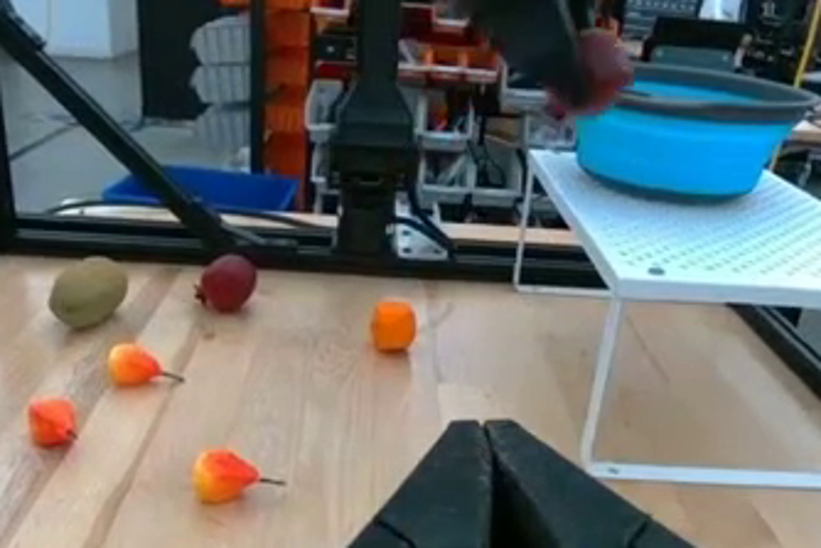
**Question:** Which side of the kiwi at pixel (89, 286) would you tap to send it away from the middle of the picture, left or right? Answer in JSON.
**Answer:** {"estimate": "right"}

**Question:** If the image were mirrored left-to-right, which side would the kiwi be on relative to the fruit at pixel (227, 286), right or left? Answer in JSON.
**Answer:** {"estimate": "right"}

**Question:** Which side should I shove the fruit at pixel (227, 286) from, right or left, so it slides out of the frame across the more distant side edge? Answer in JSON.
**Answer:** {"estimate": "left"}

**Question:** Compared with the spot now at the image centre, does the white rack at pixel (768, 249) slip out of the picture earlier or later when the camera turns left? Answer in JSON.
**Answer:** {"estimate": "earlier"}

